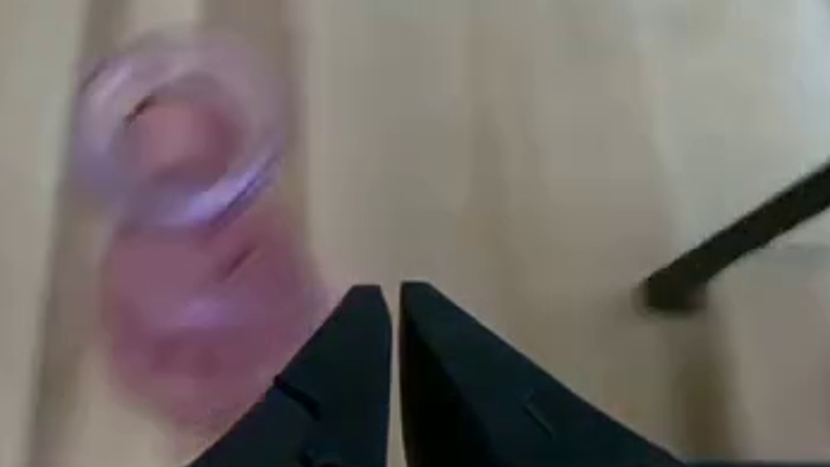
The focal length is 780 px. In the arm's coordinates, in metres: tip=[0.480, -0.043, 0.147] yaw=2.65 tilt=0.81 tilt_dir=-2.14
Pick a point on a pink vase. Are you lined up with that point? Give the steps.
Pink vase: at (185, 108)
Spot straight below the gripper: (312, 446)
Error right in the image: about -0.032 m
Error up in the image: about 0.036 m
Image right, in the arm's axes = (cos(yaw), sin(yaw)) = (cos(2.65), sin(2.65)) = (-0.882, 0.472)
Image up, in the arm's axes = (-sin(yaw), cos(yaw)) = (-0.472, -0.882)
Move = error right * image right + error up * image up = -0.032 * (-0.882, 0.472) + 0.036 * (-0.472, -0.882) = (0.011, -0.047) m
Goal = tip + move = (0.480, -0.043) + (0.011, -0.047) = (0.491, -0.090) m
Distance to move = sqrt(0.011^2 + (-0.047)^2) = 0.048 m
Lined up (within 0.02 m)? 0.048 >= 0.02, so no
